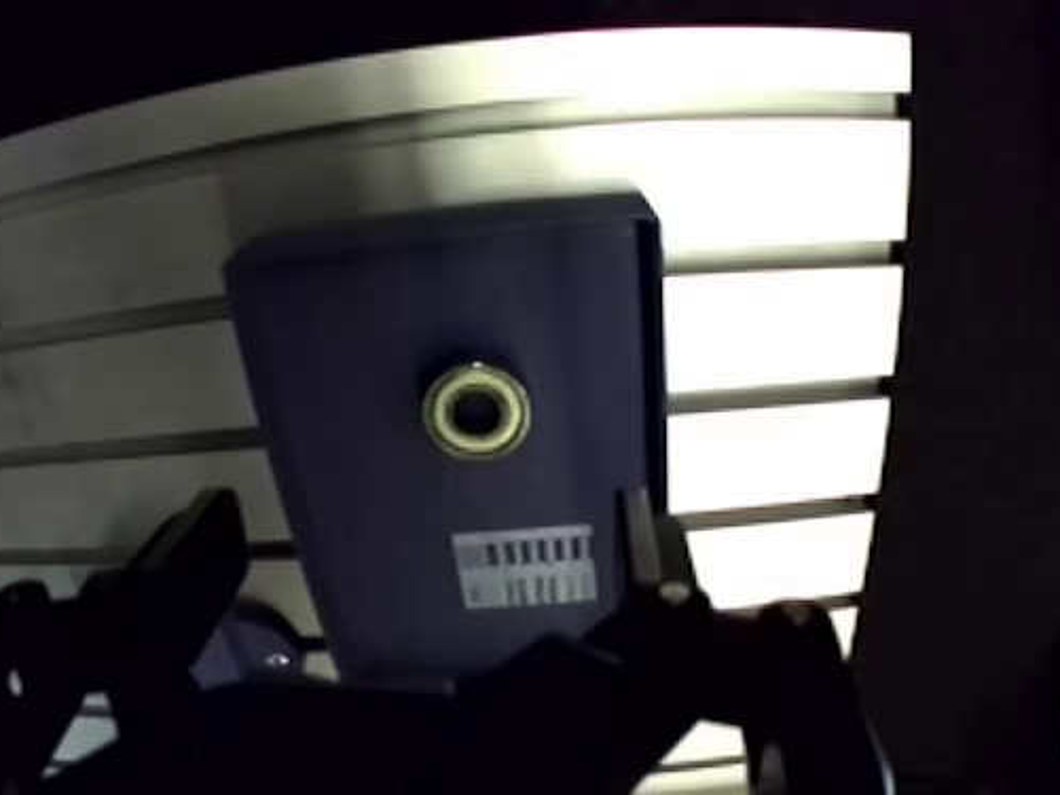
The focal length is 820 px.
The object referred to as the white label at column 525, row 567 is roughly 0.049 m long.
